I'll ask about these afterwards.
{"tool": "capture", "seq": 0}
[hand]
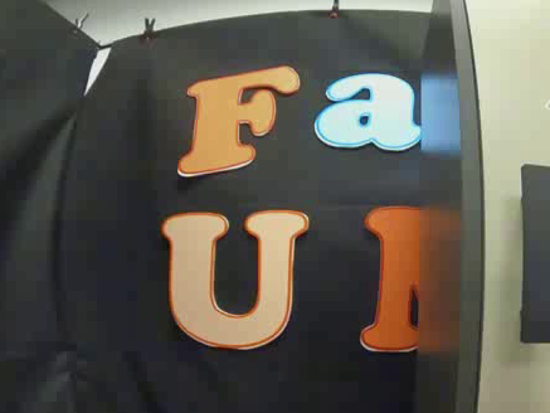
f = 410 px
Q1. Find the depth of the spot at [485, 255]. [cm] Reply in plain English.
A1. The spot at [485, 255] is at a depth of 26.6 centimetres.

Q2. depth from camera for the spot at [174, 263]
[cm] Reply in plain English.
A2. The camera is separated from the spot at [174, 263] by 83.5 centimetres.

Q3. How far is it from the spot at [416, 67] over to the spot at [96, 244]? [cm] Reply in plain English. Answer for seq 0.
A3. The straight-line distance between the spot at [416, 67] and the spot at [96, 244] is 86.9 centimetres.

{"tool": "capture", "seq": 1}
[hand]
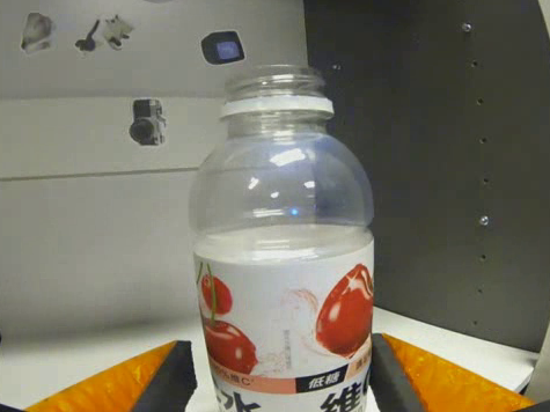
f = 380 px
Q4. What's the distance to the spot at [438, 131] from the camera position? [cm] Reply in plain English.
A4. The spot at [438, 131] has a depth from the camera of 26.7 centimetres.

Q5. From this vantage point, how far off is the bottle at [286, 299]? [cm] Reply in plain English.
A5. The camera sees the bottle at [286, 299] at a depth of 10.4 centimetres.

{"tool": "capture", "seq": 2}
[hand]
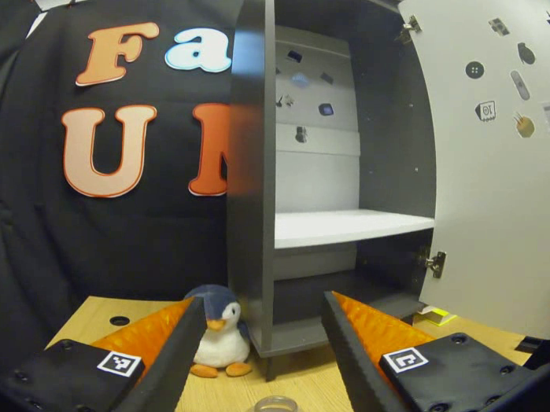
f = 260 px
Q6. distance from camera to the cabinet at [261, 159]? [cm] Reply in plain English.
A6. The distance between the lens and the cabinet at [261, 159] is 30.7 centimetres.

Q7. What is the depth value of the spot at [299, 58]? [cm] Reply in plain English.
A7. The camera depth at the spot at [299, 58] is 61.2 centimetres.

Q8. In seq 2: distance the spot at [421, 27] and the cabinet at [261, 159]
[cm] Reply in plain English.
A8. The distance from the spot at [421, 27] to the cabinet at [261, 159] is 52.1 centimetres.

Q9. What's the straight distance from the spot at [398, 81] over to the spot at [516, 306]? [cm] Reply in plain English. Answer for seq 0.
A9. The real-world distance between the spot at [398, 81] and the spot at [516, 306] is approximately 75.3 centimetres.

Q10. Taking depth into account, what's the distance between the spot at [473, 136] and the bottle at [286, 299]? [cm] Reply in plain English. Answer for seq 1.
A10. The 3D distance between the spot at [473, 136] and the bottle at [286, 299] comes to 21.4 centimetres.

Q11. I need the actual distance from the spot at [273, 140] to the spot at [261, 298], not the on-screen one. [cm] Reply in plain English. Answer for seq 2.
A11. The actual distance between the spot at [273, 140] and the spot at [261, 298] is close to 23.3 centimetres.

